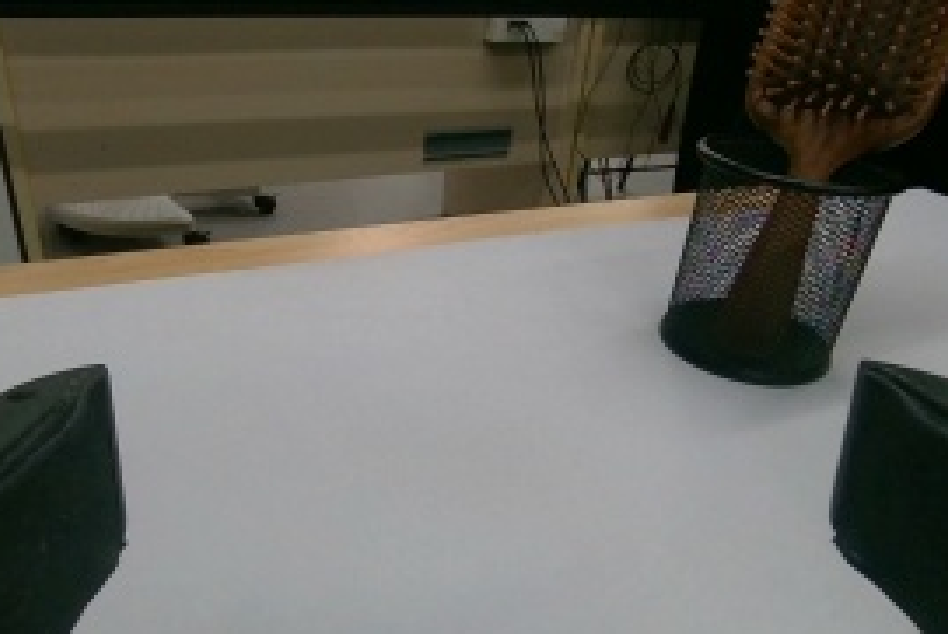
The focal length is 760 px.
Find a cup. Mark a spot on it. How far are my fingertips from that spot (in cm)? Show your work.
Where the fingertips would meet: at (465, 390), depth ≈ 11.2 cm
Cup: at (785, 232), depth ≈ 32.4 cm
Forward = object depth - fingertip depth = 32.4 - 11.2 = 21.2 cm
Right of the fingertips ≈ 15.8 cm
Down from the fingertips ≈ -5.5 cm
Straight-line distance = √(forward² + right² + down²) = √(21.2² + 15.8² + (-5.5)²) = 27.0 cm
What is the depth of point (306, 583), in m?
0.236
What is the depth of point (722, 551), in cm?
25.6
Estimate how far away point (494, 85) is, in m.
1.586
